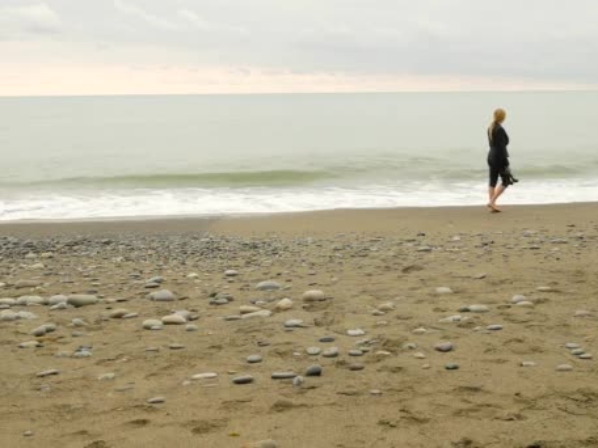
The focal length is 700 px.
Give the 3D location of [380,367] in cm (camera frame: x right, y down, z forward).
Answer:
(54, 95, 460)

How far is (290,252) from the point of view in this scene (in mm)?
9387

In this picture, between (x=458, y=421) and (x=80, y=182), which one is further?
(x=80, y=182)

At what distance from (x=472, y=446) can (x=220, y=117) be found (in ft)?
256

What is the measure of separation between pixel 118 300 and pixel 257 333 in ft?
6.31

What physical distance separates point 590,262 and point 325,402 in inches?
190

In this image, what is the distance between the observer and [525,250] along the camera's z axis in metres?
8.72

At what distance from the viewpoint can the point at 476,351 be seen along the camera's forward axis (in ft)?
15.8

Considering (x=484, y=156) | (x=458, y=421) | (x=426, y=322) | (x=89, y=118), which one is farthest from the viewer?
(x=89, y=118)

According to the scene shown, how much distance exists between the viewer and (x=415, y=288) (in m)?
6.79

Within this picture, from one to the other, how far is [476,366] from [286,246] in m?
5.55

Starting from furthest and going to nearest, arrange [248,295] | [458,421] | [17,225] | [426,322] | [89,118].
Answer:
[89,118], [17,225], [248,295], [426,322], [458,421]

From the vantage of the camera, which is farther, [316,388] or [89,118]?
[89,118]

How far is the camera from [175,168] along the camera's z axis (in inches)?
1073

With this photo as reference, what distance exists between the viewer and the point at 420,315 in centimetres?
582

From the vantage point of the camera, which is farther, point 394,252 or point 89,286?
point 394,252

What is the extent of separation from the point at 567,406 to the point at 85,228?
10800mm

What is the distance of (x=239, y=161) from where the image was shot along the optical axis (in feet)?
96.0

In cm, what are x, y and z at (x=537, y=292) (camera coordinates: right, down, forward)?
(218, 63, 637)

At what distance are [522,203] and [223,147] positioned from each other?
23.3m

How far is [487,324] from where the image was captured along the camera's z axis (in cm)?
547

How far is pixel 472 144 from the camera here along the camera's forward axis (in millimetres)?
36662

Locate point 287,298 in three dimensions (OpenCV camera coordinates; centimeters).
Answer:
(-11, 70, 665)
